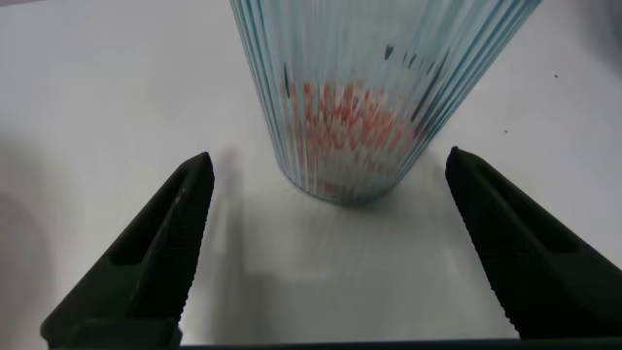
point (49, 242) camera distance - 5.5 in
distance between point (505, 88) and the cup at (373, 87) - 5.9 in
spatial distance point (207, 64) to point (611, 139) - 9.0 in
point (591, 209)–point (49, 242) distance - 9.9 in
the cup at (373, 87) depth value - 2.9 in
